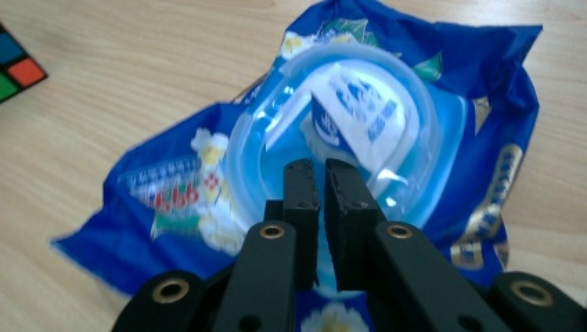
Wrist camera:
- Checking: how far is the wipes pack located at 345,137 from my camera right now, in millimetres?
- 98 mm
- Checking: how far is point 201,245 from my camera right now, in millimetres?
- 107 mm
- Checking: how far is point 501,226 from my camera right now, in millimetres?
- 131 mm
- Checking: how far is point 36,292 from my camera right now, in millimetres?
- 134 mm
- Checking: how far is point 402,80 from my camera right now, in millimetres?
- 121 mm
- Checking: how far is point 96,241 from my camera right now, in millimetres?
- 119 mm
